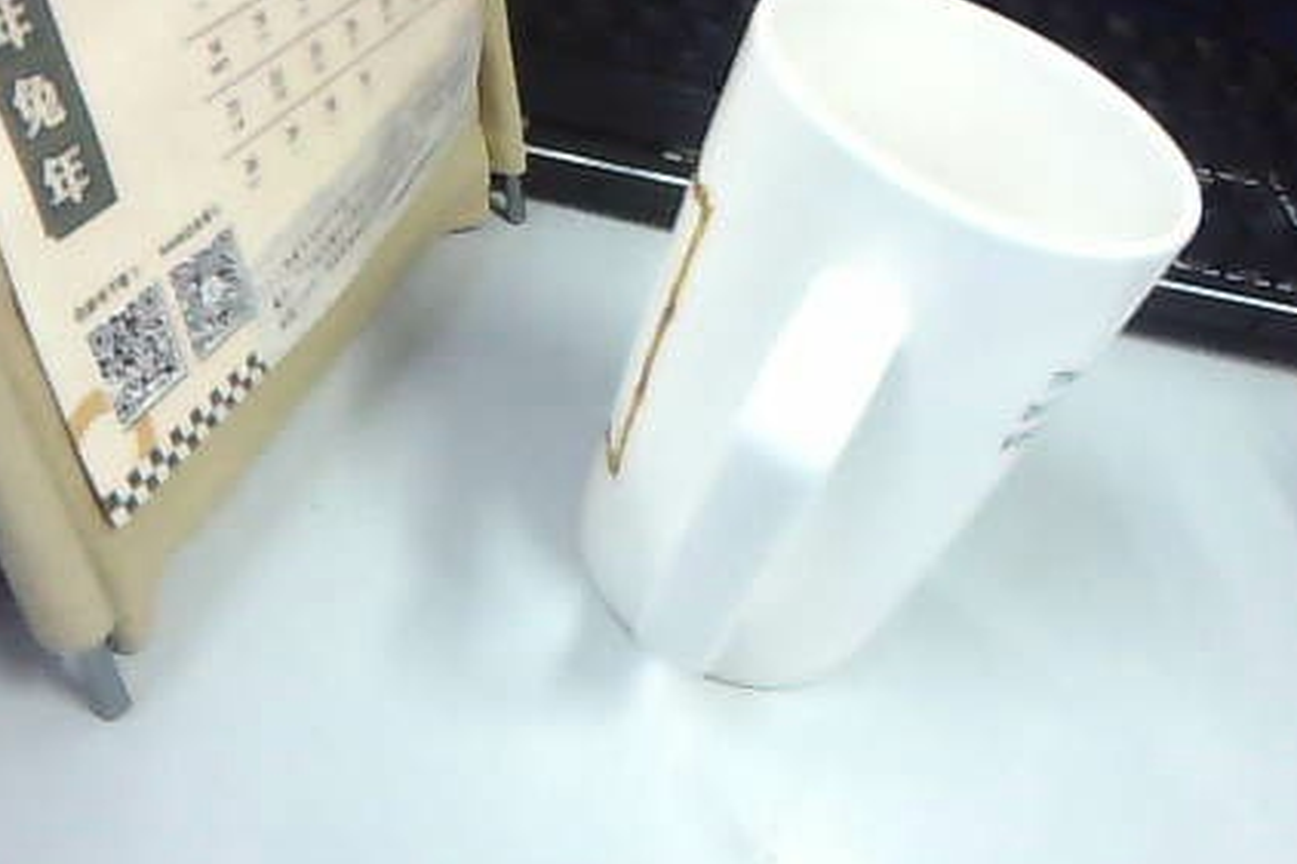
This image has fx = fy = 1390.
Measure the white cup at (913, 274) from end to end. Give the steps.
Actual span ≈ 13.7 cm
Endpoints: (756, 685), (1011, 22)
Span in the image = √((1011 − 756)² + (685 − 22)²) = 710 px
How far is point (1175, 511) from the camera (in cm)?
38.5
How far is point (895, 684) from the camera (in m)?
0.300
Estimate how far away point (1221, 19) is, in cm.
54.3
